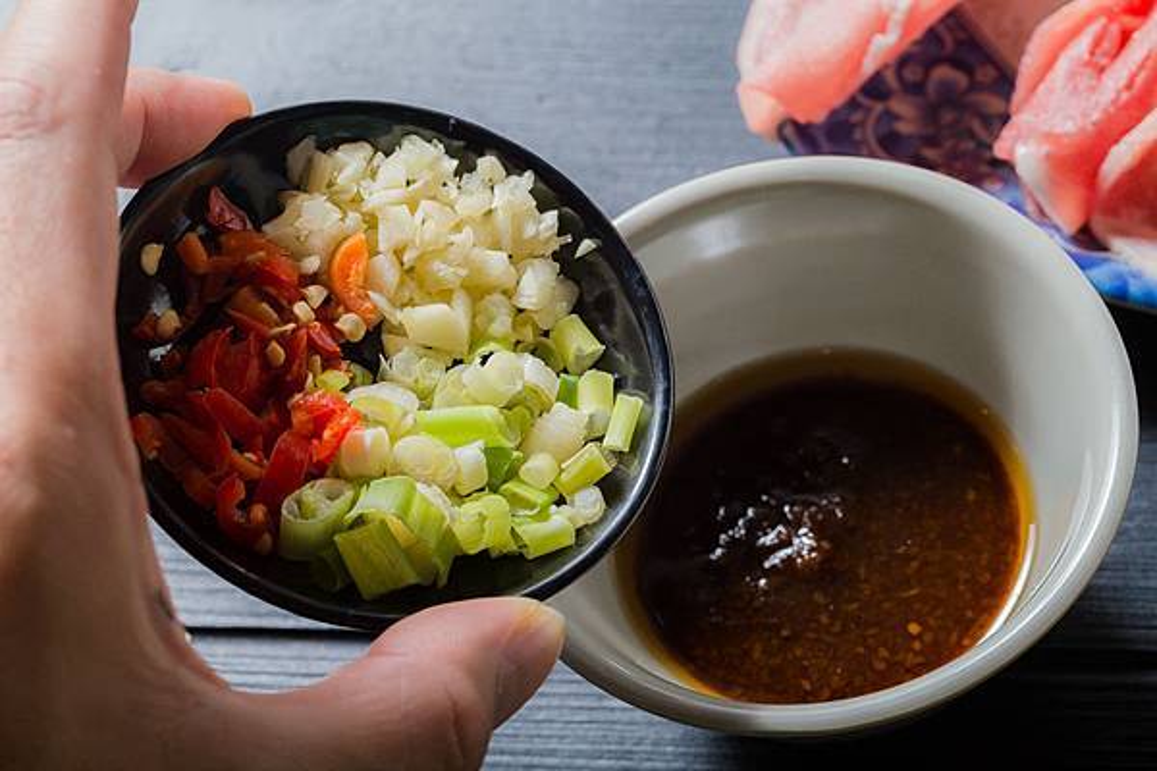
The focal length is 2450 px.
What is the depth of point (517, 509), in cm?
38.3
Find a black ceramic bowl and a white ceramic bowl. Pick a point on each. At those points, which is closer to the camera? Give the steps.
Black ceramic bowl: pixel (257, 195), depth ≈ 39.7 cm
White ceramic bowl: pixel (913, 309), depth ≈ 45.9 cm
Comparison: 39.7 < 45.9
Answer: black ceramic bowl
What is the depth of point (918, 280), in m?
0.452
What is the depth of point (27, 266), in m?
0.316
